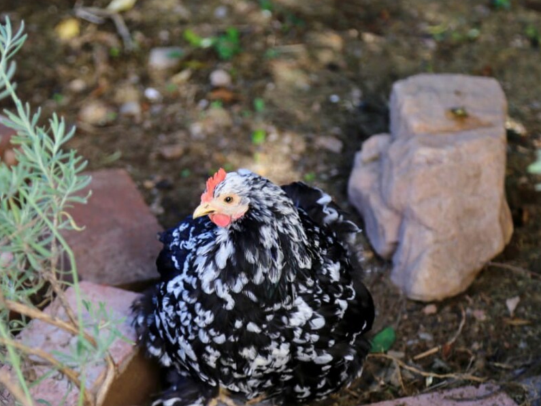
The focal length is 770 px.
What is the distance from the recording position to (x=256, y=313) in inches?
93.8

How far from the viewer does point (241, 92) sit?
4227 millimetres

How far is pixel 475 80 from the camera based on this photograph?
371 centimetres

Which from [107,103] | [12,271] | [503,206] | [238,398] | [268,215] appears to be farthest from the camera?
[107,103]

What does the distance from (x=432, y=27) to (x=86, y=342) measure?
3.53 m

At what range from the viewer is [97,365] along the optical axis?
264 centimetres

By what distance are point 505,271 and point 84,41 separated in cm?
270

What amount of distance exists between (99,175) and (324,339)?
1.63m

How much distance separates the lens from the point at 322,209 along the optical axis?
9.75 ft

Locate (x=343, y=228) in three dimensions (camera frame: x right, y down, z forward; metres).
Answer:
(0.28, 0.10, 2.99)

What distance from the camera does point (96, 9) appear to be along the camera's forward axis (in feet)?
15.4

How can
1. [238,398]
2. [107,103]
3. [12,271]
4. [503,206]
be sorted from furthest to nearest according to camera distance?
[107,103] → [503,206] → [238,398] → [12,271]

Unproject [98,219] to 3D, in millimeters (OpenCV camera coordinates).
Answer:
(-761, 74, 3392)

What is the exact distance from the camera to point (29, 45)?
4479 millimetres

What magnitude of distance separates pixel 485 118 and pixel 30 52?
2588 millimetres

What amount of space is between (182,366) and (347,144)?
5.53ft

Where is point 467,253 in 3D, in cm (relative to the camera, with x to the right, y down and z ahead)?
(83, 21, 328)

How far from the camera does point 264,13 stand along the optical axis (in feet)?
15.5

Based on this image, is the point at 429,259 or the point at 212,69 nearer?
the point at 429,259

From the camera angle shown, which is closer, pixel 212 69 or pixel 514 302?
pixel 514 302

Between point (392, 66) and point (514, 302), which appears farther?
point (392, 66)

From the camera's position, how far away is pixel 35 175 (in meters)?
1.78

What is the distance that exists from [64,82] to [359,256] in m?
2.11
